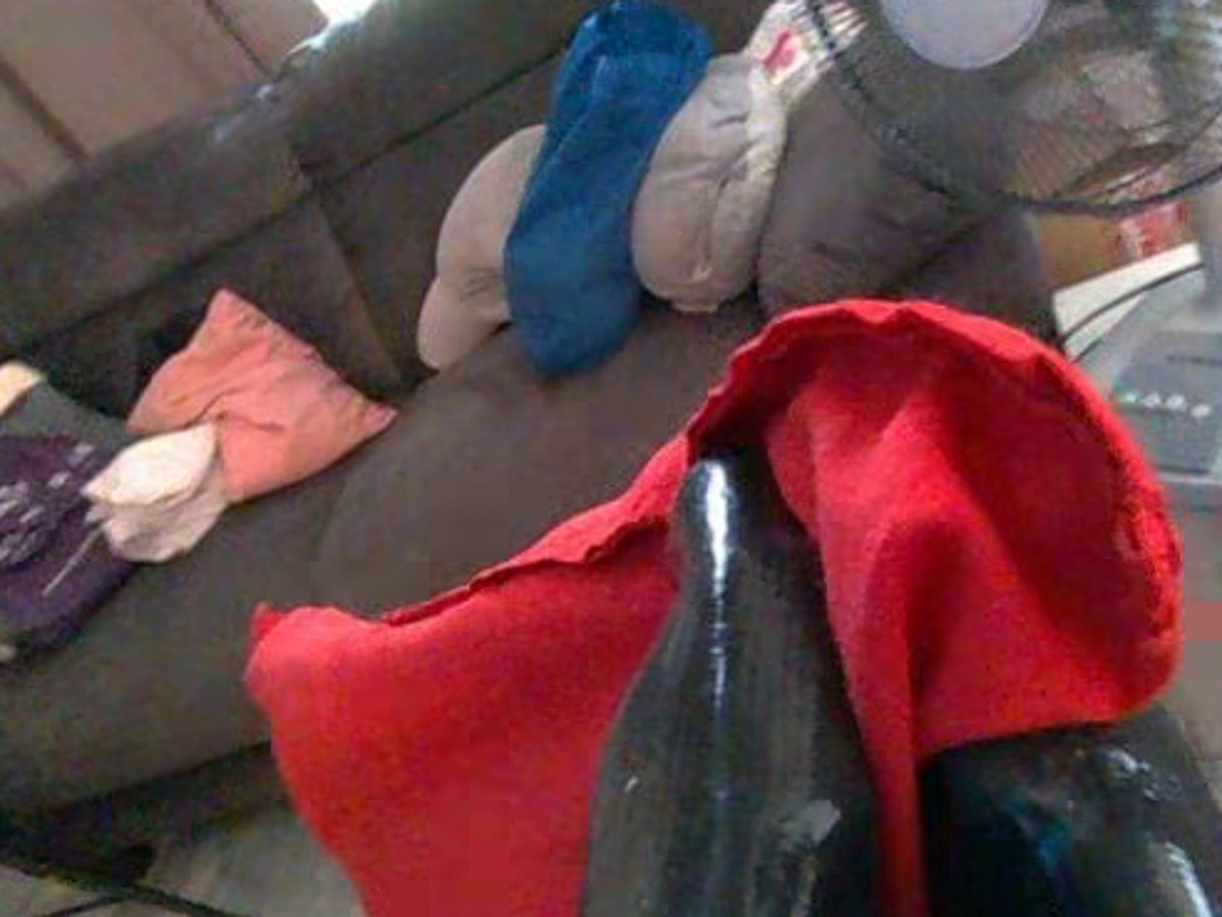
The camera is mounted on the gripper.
If the two vertical halves of the frame changed places, would the red cloth at 972,490 be found to the left of the centre line?
yes
With the gripper at the image centre, which of its sides is more likely to bump the red cloth at 972,490, left or right?
right
